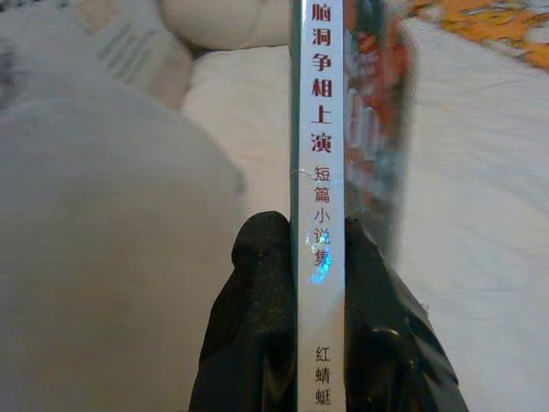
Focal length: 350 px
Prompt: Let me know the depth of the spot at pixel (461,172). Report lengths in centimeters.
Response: approx. 44.7 centimeters

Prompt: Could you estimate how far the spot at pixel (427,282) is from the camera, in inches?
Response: approx. 12.9 inches

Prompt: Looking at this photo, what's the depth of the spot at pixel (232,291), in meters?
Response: approx. 0.069 meters

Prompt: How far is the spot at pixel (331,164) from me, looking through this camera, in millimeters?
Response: approx. 76 millimeters

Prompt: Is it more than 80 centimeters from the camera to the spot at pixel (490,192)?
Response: no

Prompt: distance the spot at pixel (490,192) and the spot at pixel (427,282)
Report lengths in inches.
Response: approx. 6.5 inches

